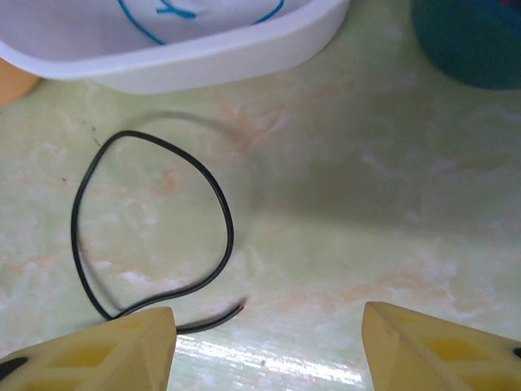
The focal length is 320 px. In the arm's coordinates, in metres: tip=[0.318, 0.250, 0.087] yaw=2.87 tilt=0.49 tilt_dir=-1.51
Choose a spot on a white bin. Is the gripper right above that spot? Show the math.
White bin: at (203, 49)
Going straight down, the gripper lands at: (291, 269)
Gap right in the picture ≈ -0.020 m
Gap up in the picture ≈ 0.085 m
Picture right, in the arm's axes = (cos(yaw), sin(yaw)) = (cos(2.87), sin(2.87)) = (-0.963, 0.268)
Picture up, in the arm's axes = (-sin(yaw), cos(yaw)) = (-0.268, -0.963)
Move = gap right * picture right + gap up * picture up = -0.020 * (-0.963, 0.268) + 0.085 * (-0.268, -0.963) = (-0.004, -0.087) m
Target = tip + move = (0.318, 0.250) + (-0.004, -0.087) = (0.314, 0.163) m
Distance to move = sqrt((-0.004)^2 + (-0.087)^2) = 0.087 m
Lined up (within 0.02 m)? 0.087 >= 0.02, so no
